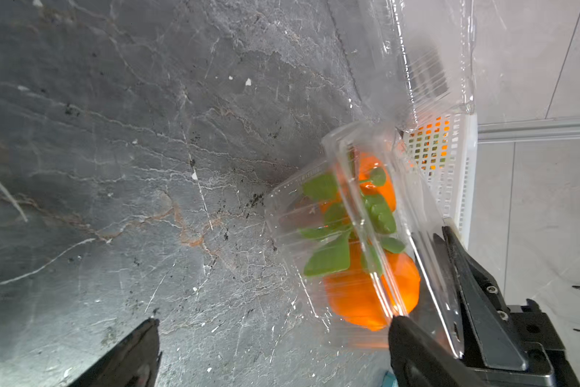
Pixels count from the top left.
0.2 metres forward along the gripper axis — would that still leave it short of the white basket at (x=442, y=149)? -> Yes
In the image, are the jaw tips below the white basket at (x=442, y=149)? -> Yes.
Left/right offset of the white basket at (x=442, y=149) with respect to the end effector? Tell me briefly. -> 0.272 metres right, roughly.
